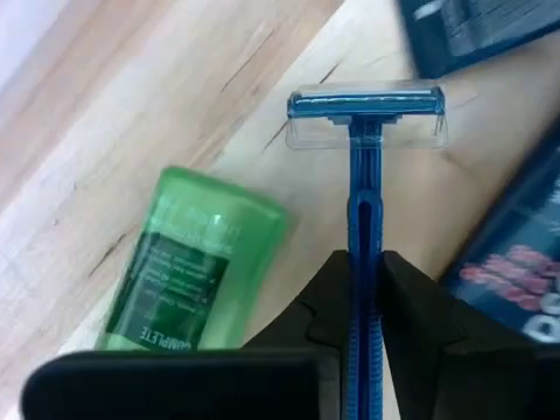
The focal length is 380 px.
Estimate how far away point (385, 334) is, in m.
0.094
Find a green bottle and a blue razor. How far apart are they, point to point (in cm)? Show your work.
Green bottle: at (214, 226), depth ~ 9.7 cm
Blue razor: at (372, 109), depth ~ 9.4 cm
Difference across the image ~ 5.0 cm
Depth difference = 9.7 - 9.4 = 0.3 cm
Straight-line distance = sqrt(difference across the image**2 + depth difference**2) = sqrt(5.0**2 + 0.3**2) = 5.0 cm
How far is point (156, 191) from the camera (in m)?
0.100
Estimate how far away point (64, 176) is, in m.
0.124
